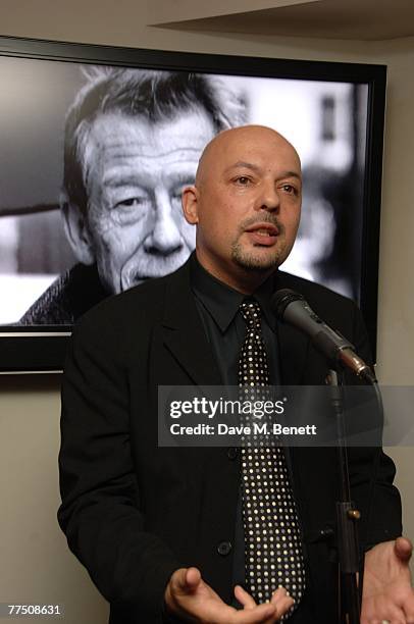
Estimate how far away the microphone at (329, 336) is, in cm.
117.5
